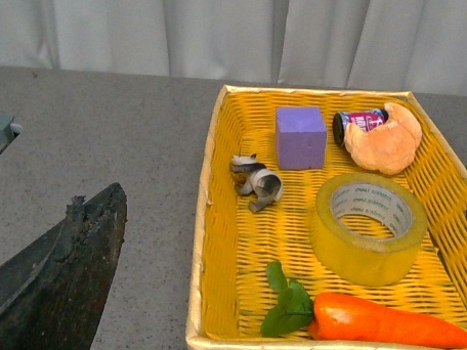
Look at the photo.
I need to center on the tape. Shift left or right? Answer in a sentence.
The tape lies to the gripper's right.

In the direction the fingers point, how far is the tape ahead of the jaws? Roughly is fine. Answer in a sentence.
Projected onto the approach axis, the distance from the fingertips to the tape comes to 0.18m.

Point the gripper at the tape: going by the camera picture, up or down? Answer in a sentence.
Seen from the hand camera, aiming at the tape calls for a shift down.

